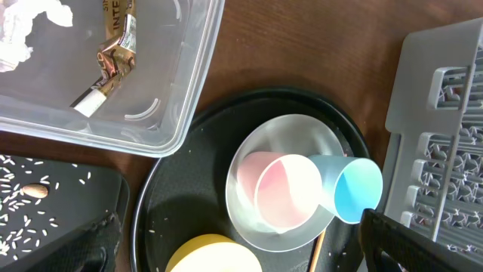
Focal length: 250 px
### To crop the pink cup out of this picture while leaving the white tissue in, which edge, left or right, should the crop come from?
right

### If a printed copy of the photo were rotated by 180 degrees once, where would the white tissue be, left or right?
right

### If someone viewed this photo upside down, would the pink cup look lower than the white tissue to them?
no

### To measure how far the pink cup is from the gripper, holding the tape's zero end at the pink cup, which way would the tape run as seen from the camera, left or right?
left

